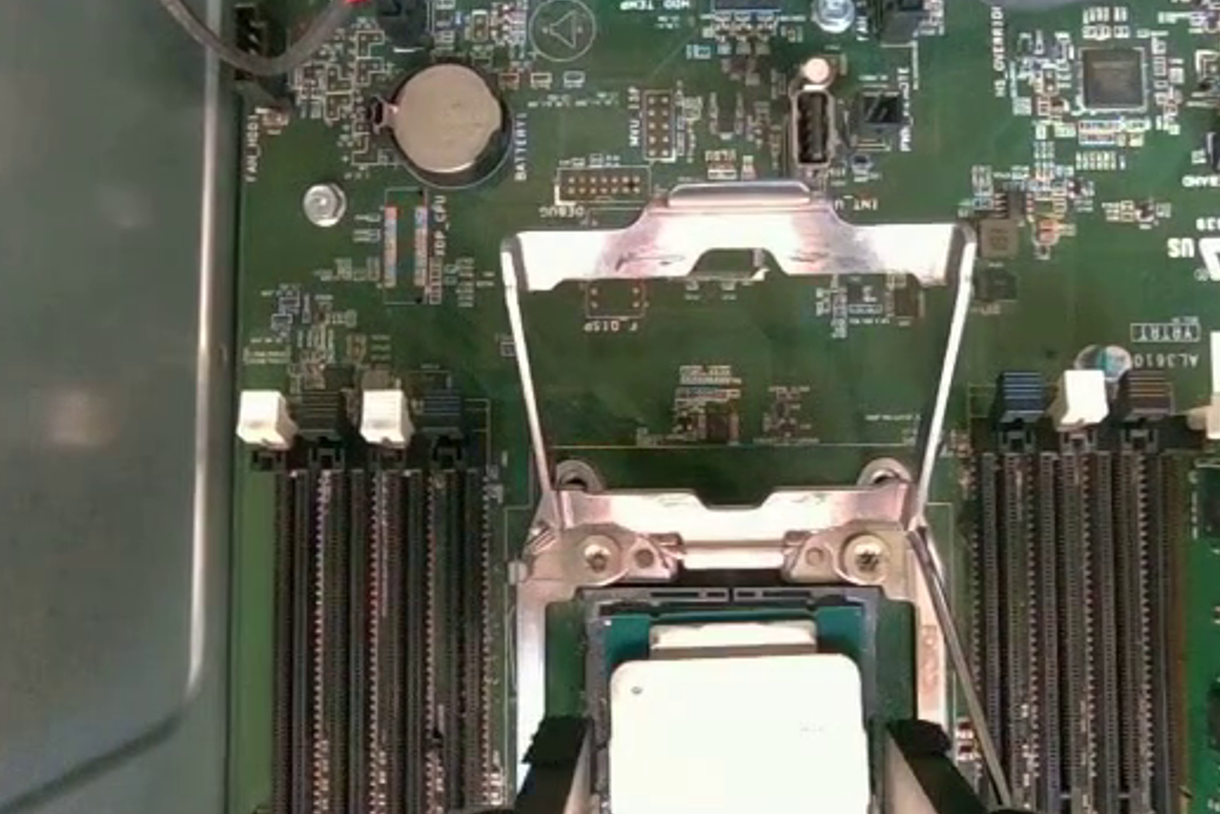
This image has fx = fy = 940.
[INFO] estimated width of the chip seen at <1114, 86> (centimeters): 1.1
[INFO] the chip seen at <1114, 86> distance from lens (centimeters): 17.2
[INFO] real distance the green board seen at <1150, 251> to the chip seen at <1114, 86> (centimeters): 3.1
